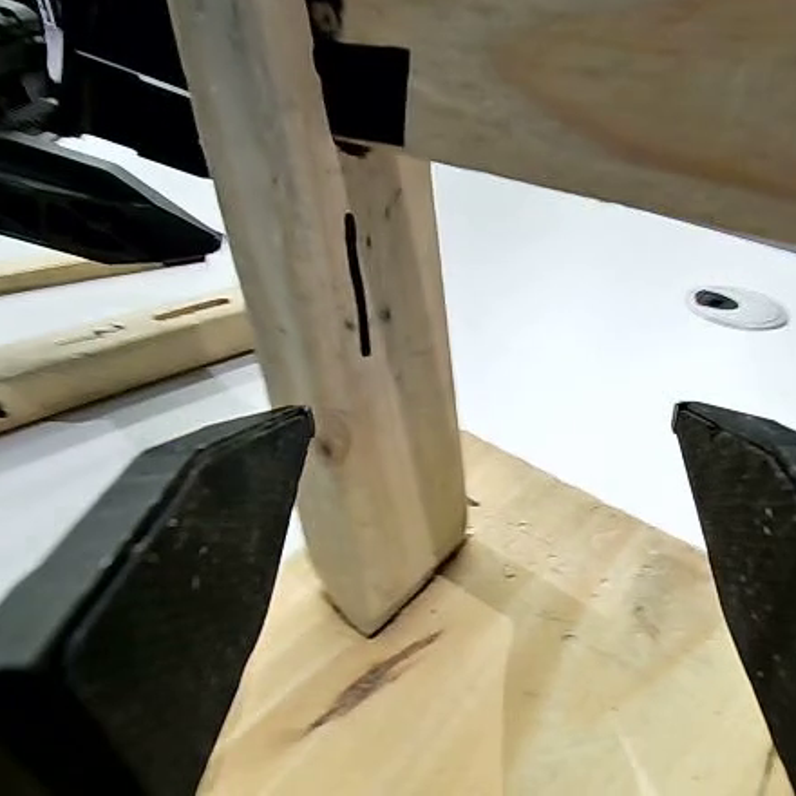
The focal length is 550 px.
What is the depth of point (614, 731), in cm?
12.3
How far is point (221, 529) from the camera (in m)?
0.070
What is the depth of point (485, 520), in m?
0.177
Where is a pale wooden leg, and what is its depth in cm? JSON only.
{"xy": [341, 279], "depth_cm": 10.8}
